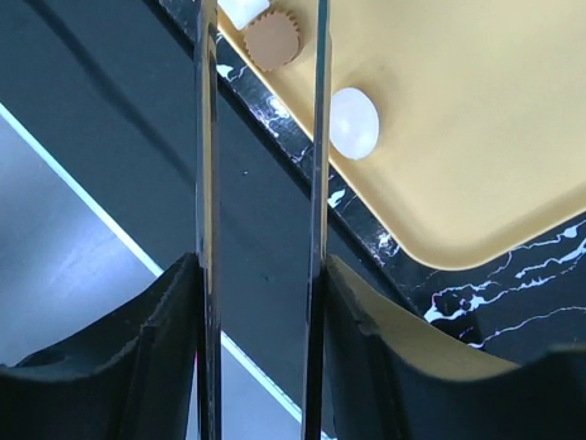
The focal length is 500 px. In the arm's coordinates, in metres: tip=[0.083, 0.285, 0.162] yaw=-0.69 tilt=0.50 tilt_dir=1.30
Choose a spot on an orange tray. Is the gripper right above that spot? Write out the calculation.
Orange tray: pixel (496, 20)
Going straight down, the gripper lands at: (315, 135)
Error right in the image ≈ 0.086 m
Error up in the image ≈ 0.059 m
Image right, in the arm's axes = (cos(yaw), sin(yaw)) = (cos(-0.69), sin(-0.69)) = (0.771, -0.637)
Image up, in the arm's axes = (-sin(yaw), cos(yaw)) = (0.637, 0.771)
Move = error right × image right + error up × image up = 0.086 × (0.771, -0.637) + 0.059 × (0.637, 0.771) = (0.104, -0.009) m
Goal = tip + move = (0.083, 0.285) + (0.104, -0.009) = (0.187, 0.276) m
Length of the move = √(0.104² + (-0.009)²) = 0.104 m
Lined up (within 0.02 m)? 0.104 ≥ 0.02, so no
